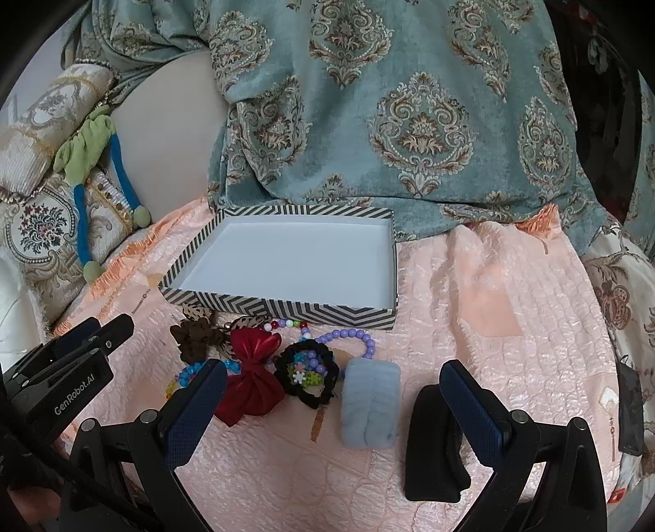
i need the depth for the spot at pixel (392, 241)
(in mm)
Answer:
360 mm
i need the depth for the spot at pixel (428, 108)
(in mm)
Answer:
367 mm
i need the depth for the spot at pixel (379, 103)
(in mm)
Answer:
384 mm
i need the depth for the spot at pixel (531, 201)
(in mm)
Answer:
395 mm
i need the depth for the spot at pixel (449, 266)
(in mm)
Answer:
324 mm
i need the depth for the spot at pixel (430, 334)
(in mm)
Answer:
268 mm
